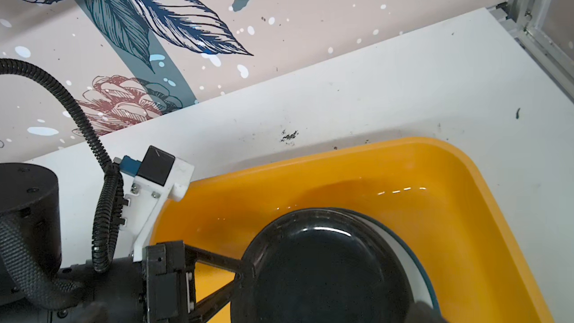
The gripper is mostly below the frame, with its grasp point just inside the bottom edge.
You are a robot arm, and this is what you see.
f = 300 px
Prompt: what's the side-to-side gap from the fingers to the yellow plastic bin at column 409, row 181
(A) right: 17cm (B) left: 17cm
Response: (A)

Prompt: In the approach direction, what's the distance between the fingertips and the yellow plastic bin?
(A) 15cm (B) 53cm (C) 23cm (D) 35cm
Response: (C)

